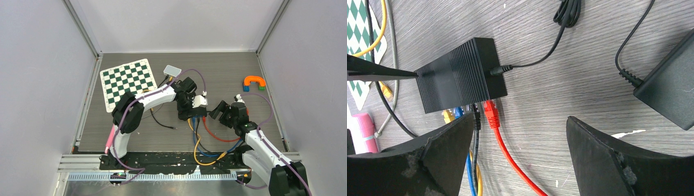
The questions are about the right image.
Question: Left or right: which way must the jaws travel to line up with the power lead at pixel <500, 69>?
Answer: The answer is left.

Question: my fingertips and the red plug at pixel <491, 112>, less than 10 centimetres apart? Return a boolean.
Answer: True

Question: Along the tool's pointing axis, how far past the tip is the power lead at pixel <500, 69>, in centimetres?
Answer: About 5.5 centimetres.

